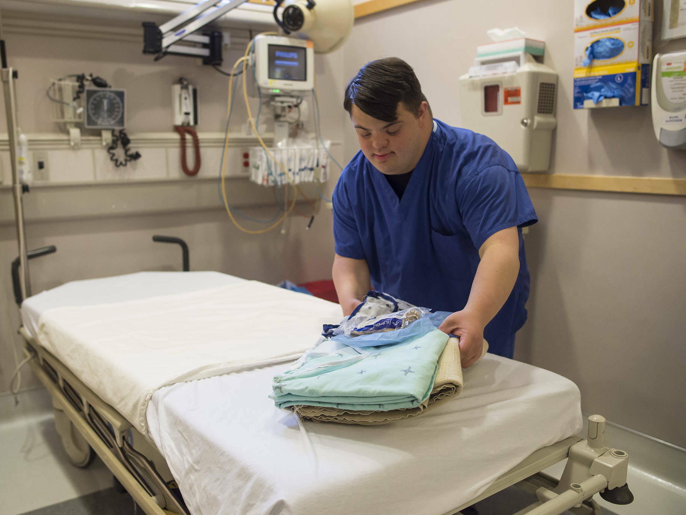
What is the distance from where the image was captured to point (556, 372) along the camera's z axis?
259cm

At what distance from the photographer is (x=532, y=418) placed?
1.26 metres

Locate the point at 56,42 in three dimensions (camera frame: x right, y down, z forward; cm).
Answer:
(-131, -98, 263)

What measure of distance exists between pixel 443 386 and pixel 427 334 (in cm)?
15

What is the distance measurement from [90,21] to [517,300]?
227 cm

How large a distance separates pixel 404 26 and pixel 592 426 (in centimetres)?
238

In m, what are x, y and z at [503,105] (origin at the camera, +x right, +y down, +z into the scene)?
(0.67, -0.63, 2.44)

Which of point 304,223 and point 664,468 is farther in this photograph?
point 304,223

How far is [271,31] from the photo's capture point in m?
3.16

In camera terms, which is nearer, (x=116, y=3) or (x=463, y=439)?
(x=463, y=439)

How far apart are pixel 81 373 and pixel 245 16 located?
2.00 metres

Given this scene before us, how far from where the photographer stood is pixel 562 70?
2400mm

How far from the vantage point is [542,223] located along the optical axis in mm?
2559

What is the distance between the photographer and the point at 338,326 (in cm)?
150

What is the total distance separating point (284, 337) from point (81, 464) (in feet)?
3.90

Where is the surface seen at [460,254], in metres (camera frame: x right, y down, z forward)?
(0.34, -0.01, 1.73)

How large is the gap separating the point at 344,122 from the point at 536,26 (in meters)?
1.39

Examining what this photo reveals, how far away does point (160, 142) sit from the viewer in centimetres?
290

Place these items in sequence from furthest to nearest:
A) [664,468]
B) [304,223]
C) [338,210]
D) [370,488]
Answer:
[304,223] > [664,468] > [338,210] > [370,488]

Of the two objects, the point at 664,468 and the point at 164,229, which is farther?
the point at 164,229

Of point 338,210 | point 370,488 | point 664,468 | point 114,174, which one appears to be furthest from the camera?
point 114,174

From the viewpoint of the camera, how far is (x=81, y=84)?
2.65 m

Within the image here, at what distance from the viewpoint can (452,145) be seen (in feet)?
5.38
